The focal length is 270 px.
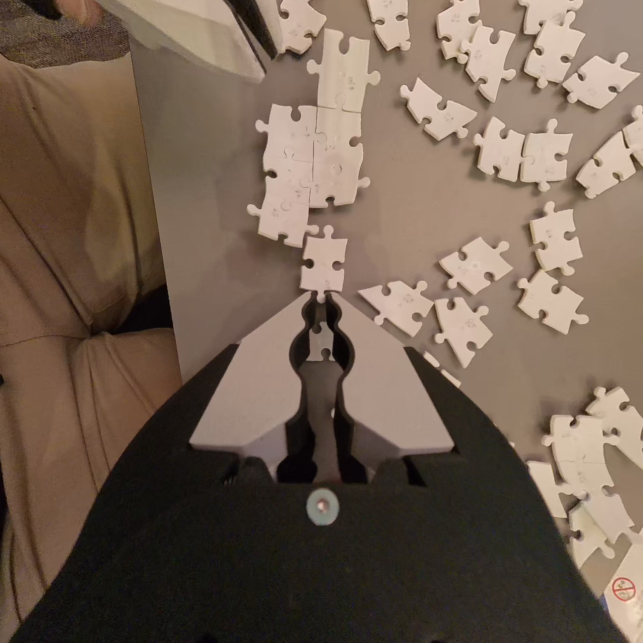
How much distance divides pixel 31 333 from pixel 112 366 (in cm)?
5.4

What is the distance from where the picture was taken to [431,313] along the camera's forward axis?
0.513 ft

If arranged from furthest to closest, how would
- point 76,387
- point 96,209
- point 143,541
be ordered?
point 96,209 → point 76,387 → point 143,541

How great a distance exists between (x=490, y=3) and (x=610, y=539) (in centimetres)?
30.7

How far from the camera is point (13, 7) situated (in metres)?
0.894

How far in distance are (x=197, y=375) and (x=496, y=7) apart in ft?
0.859

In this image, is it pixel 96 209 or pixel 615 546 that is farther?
pixel 96 209

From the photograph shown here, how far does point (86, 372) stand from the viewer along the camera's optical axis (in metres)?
0.209

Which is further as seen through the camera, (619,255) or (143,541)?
(619,255)

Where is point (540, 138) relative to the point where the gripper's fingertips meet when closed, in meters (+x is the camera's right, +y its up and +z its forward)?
(0.125, 0.091, 0.003)

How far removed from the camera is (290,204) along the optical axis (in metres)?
0.155

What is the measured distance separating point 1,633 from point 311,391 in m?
0.240

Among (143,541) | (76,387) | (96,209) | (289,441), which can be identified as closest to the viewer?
(143,541)

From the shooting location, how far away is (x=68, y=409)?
0.189 meters

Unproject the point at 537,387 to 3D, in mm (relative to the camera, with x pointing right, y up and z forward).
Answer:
(123, -38, 154)

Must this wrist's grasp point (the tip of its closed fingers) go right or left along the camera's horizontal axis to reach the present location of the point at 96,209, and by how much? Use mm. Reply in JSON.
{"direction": "left", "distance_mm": 189}

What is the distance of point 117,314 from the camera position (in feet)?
0.926

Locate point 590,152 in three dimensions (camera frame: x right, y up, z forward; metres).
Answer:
(0.158, 0.100, 0.159)

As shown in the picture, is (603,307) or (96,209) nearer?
(603,307)

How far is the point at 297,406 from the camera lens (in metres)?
0.073

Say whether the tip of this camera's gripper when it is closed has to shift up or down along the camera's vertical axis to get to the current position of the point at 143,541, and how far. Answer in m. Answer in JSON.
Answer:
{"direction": "down", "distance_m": 0.052}

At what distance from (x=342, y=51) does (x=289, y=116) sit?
0.053 metres

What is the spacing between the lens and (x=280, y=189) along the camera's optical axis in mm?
156

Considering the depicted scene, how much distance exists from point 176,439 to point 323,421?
0.101 m

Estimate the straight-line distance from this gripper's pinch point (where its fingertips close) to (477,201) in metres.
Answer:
0.107

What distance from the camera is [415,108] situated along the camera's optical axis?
157 mm

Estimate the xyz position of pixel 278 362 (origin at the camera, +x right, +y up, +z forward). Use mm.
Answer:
(-14, -13, 87)
